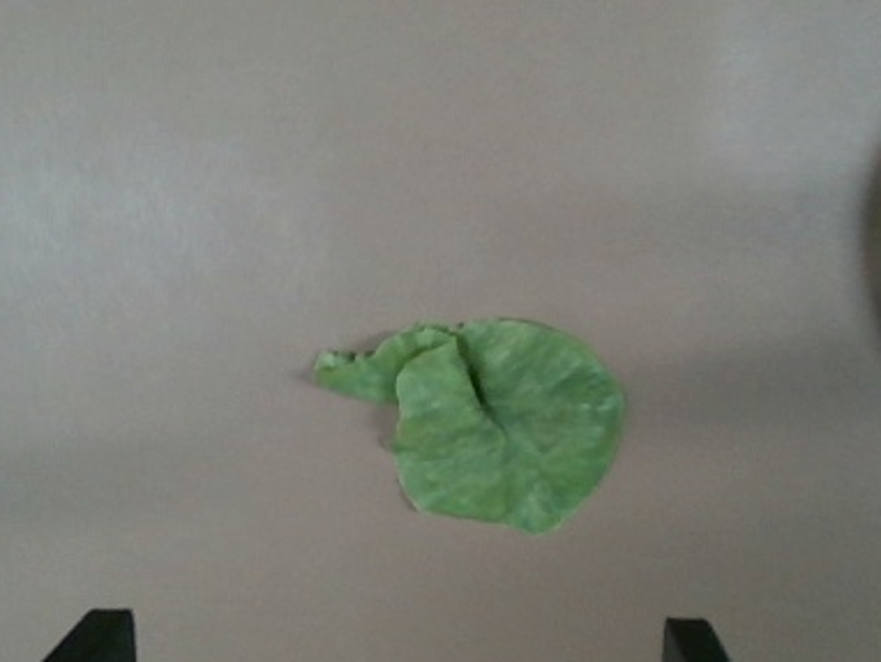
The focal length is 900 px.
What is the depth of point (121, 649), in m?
0.14
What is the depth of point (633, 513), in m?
0.45
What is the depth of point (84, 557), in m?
0.44
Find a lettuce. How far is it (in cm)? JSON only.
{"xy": [497, 427], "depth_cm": 42.9}
